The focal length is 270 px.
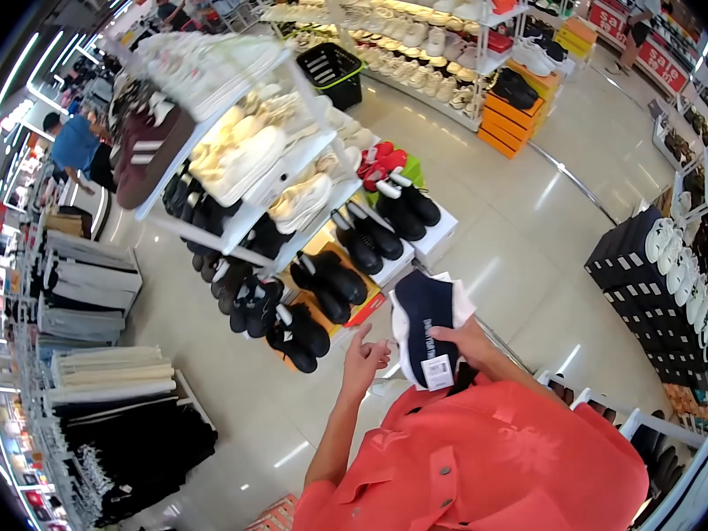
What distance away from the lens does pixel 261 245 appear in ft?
3.40

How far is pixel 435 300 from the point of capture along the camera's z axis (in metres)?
0.43

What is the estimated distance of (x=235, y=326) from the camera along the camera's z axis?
3.284 ft

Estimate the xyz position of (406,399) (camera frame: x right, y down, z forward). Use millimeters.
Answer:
(108, 277, 507)

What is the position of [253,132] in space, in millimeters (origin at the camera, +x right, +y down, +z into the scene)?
(-292, -385, 678)

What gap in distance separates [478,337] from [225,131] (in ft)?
2.58

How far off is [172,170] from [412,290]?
0.54 meters

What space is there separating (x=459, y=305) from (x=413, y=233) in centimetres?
65.1

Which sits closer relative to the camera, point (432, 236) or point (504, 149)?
point (432, 236)

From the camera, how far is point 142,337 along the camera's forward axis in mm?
1710

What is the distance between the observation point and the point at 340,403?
0.42 meters

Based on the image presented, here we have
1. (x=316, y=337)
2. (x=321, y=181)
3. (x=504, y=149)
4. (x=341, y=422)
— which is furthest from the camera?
(x=504, y=149)

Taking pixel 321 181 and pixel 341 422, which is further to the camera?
pixel 321 181

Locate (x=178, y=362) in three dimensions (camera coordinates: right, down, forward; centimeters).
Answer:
(-144.2, 77.6, 177.5)

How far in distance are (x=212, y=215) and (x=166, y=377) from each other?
156.9 centimetres

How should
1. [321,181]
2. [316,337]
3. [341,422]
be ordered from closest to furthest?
[341,422], [321,181], [316,337]

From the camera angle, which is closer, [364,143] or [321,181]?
[321,181]

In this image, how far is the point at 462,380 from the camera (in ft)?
1.49

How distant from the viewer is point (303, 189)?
89.3cm

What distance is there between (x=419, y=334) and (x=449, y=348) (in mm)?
57

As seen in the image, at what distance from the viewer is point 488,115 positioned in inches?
49.96

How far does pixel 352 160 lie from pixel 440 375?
2.892ft

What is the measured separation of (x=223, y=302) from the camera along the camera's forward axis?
3.471ft
